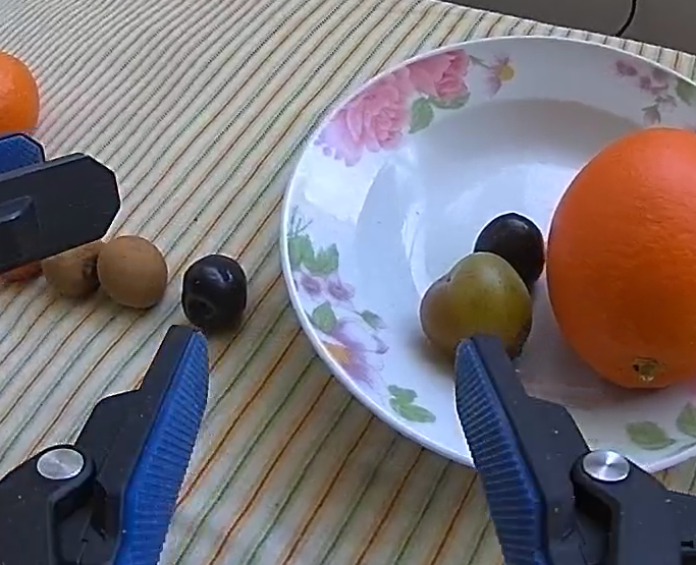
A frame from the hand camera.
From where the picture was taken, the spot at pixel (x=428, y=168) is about 23.0 centimetres away.
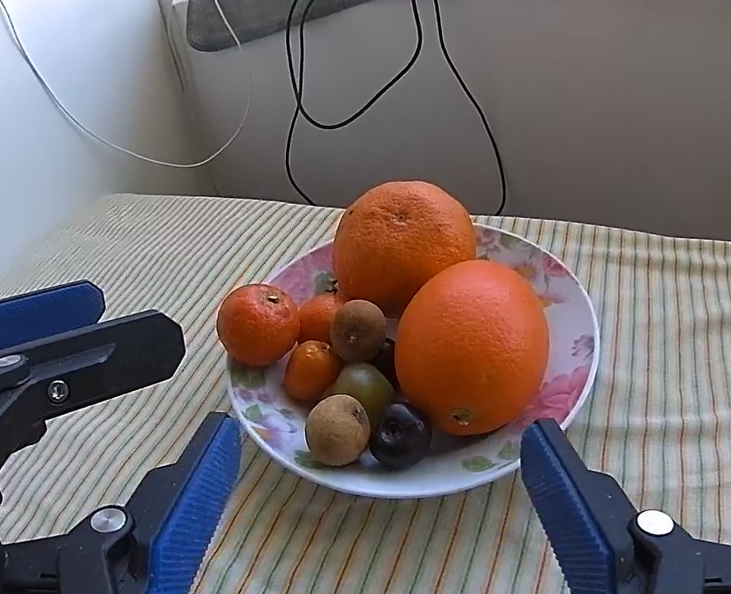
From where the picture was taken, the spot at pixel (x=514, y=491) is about 18.4 centimetres away.
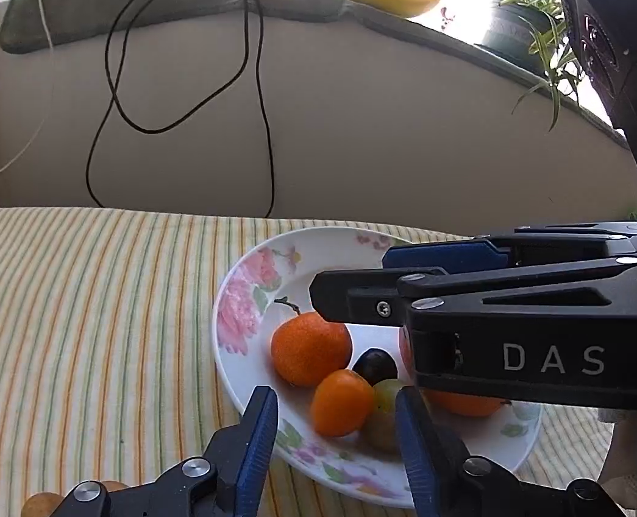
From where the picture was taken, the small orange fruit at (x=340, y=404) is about 13.7 centimetres away.
